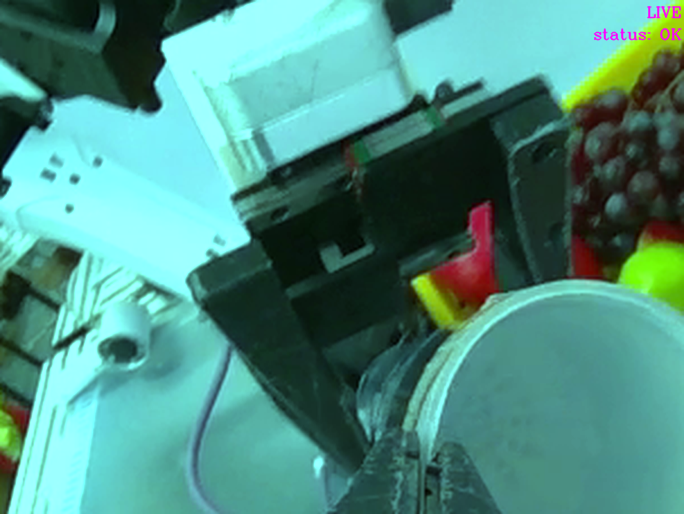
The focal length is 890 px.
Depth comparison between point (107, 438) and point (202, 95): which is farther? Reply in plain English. point (107, 438)
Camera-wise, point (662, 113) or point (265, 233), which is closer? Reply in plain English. Point (265, 233) is closer.
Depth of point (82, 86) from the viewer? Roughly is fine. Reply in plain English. I'd say 34 cm.
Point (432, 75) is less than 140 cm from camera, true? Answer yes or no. Yes.
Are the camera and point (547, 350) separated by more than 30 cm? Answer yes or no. No.
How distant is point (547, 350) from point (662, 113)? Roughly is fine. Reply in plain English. I get 45 cm.
